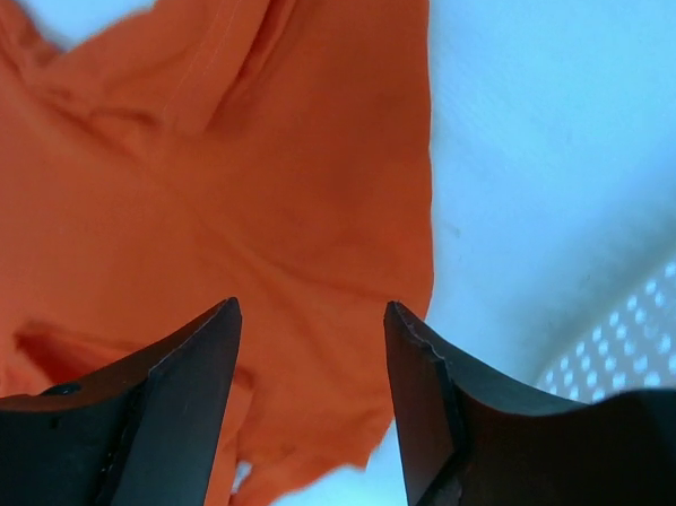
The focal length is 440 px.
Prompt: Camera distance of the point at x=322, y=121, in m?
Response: Its depth is about 0.204m.

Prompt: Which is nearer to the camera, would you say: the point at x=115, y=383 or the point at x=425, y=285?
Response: the point at x=115, y=383

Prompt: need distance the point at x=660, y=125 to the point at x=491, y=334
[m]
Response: Roughly 0.128m in a straight line.

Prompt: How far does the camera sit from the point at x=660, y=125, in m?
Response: 0.198m or so.

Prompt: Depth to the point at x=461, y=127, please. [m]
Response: Estimated at 0.203m.

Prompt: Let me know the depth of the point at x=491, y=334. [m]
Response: 0.248m.

